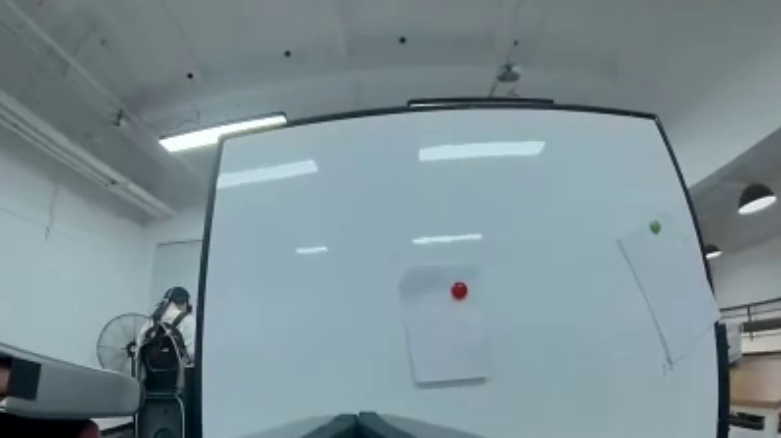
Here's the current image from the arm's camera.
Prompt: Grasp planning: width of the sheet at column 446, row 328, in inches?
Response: 5.7 in

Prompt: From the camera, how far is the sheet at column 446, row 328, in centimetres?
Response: 50.2 cm

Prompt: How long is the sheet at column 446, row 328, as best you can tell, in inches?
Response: 8.2 in

